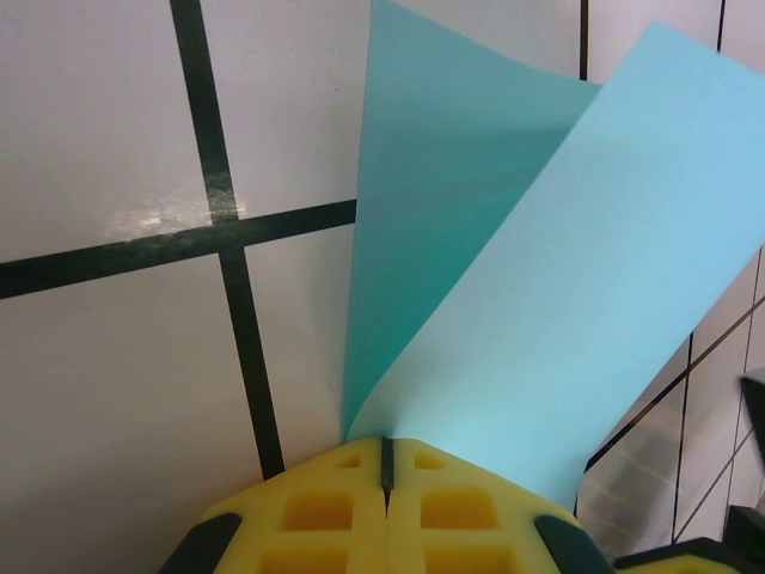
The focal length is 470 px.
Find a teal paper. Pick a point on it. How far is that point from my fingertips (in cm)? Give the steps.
Where the fingertips would meet: at (387, 462), depth ≈ 9.4 cm
Teal paper: at (466, 122), depth ≈ 9.4 cm
Forward = object depth − fingertip depth = 9.4 − 9.4 = 0.0 cm
Right of the fingertips ≈ 1.6 cm
Down from the fingertips ≈ -6.7 cm
Total distance = √(forward² + right² + down²) = √(0.0² + 1.6² + (-6.7)²) = 6.9 cm
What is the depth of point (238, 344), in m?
0.07
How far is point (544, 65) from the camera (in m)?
0.11
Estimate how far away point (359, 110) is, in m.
0.08
